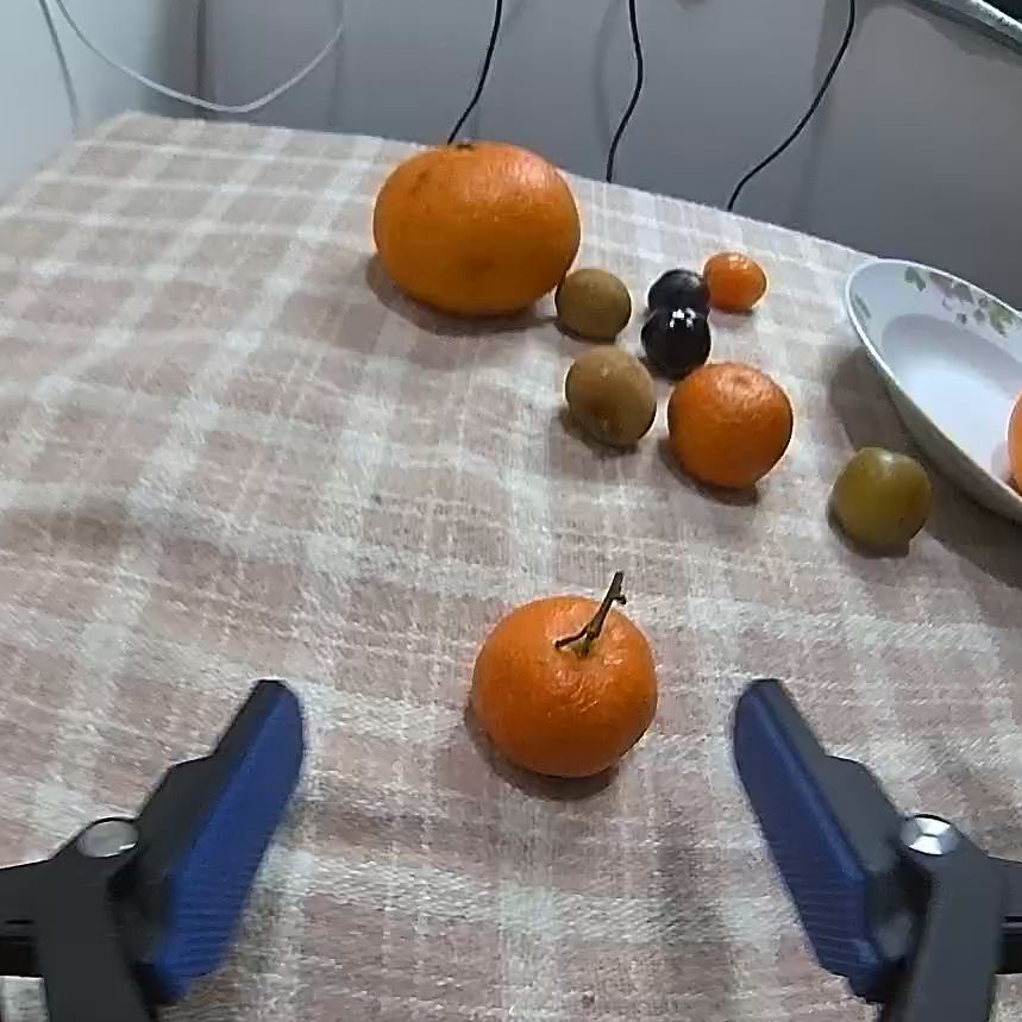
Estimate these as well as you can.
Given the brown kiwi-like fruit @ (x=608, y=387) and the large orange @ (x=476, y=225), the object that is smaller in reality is the brown kiwi-like fruit.
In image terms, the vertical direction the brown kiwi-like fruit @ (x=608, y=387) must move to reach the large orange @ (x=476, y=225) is up.
